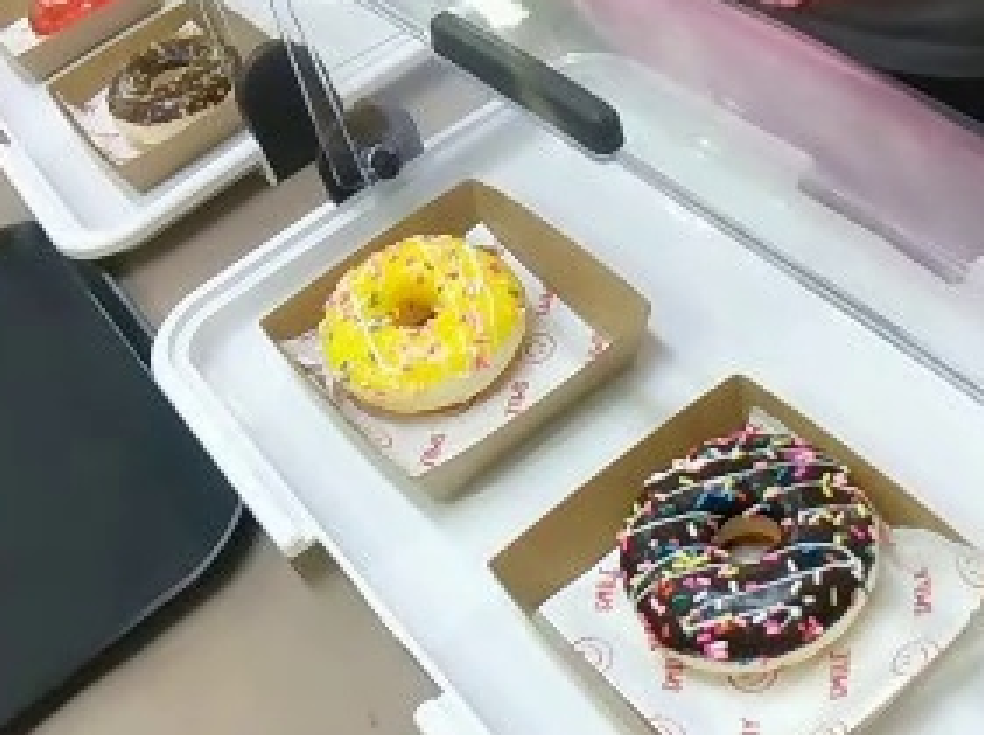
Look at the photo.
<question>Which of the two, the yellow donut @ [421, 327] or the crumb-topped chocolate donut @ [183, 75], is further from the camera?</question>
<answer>crumb-topped chocolate donut</answer>
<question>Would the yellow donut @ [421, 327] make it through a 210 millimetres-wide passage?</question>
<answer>Yes.</answer>
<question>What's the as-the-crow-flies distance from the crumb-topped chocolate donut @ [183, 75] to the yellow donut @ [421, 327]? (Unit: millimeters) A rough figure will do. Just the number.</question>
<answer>324</answer>
